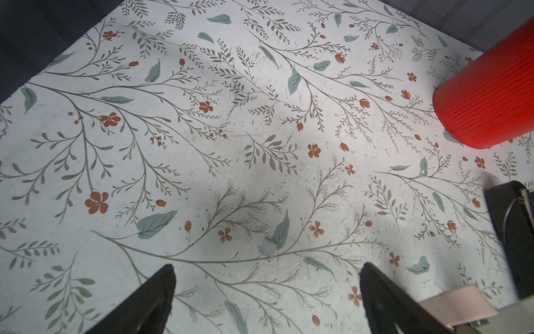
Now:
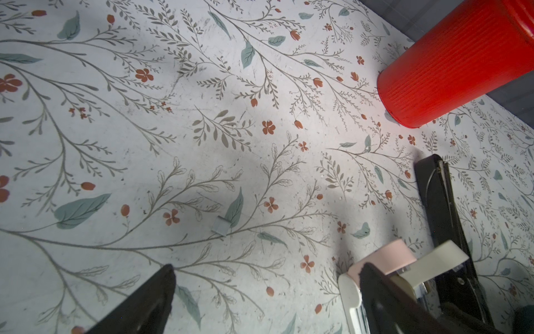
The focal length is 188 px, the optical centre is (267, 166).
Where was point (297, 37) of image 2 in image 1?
[342, 60]
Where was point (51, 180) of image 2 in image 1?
[135, 197]
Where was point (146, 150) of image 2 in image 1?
[206, 172]
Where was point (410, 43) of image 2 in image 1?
[474, 53]
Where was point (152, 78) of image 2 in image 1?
[212, 109]
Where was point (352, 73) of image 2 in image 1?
[403, 92]
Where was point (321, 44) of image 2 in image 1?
[368, 65]
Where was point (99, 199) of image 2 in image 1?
[169, 215]
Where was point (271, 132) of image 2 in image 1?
[316, 155]
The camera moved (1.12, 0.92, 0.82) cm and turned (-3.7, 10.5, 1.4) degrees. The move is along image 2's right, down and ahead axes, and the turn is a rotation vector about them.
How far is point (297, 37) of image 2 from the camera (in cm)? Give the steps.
Match in image 1: (342, 60)
Lens distortion: small, but non-square pixels can throw off triangulation
Estimated depth ~ 26.6 cm
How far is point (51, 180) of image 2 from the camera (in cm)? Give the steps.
Match in image 1: (135, 197)
Lens distortion: small
With the camera's turn undone = (135, 197) rotated by (3.7, -10.5, -1.4) degrees = (78, 193)
Parallax in x = 78 - 51 = 27 px
Pixels from centre = 78 - 267 = -189 px
Depth = (focal length * move right - pixels from centre * move ahead) / parallax = (188 * 1.12 - (-189) * 0.82) / 27 = (210.56 - (-154.98)) / 27 = 365.54 / 27 = 13.5 cm
